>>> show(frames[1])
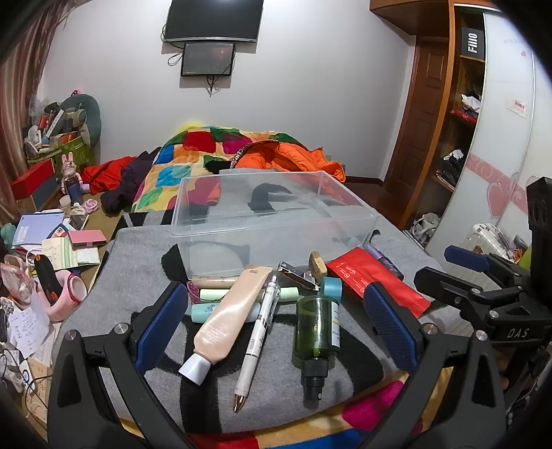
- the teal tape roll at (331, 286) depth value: 8 in
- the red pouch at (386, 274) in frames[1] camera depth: 8 in
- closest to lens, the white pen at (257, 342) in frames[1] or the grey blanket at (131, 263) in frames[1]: the white pen
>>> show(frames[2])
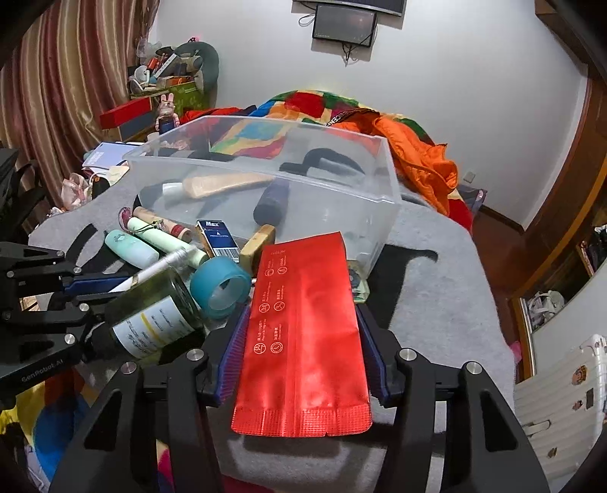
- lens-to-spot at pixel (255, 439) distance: 4 in
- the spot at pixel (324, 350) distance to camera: 4 in
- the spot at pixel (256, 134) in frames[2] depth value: 11 in
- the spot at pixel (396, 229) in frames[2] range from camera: 9 in
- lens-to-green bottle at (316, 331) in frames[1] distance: 6 in
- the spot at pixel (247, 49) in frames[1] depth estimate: 50 in
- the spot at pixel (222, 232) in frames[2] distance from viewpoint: 7 in
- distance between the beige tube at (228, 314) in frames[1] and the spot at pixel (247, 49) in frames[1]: 73 in
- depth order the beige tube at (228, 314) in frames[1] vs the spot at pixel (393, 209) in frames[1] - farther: the spot at pixel (393, 209) in frames[1]
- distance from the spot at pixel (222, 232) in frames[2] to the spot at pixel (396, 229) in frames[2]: 7 in
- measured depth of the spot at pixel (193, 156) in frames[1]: 31 in
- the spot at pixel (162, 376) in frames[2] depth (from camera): 3 in
